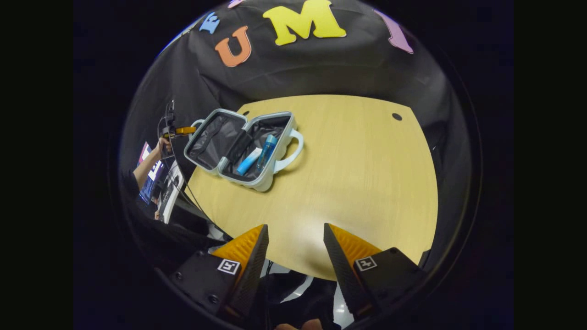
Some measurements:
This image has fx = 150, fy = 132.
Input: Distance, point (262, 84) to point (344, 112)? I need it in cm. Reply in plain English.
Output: In the real scene, point (262, 84) and point (344, 112) are separated by 56.5 cm, point to point.
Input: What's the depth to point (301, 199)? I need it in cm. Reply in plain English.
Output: From the viewpoint of this photo, point (301, 199) is 45.0 cm away.
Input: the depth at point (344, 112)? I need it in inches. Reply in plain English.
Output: Along the camera's viewing axis, point (344, 112) is 22.6 in out.
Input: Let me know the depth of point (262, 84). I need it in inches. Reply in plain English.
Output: The z-distance from the camera to point (262, 84) is 29.7 in.
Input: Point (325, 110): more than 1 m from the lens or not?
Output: no
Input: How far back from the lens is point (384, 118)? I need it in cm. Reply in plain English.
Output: Seen from the camera, point (384, 118) lies at a depth of 48.9 cm.
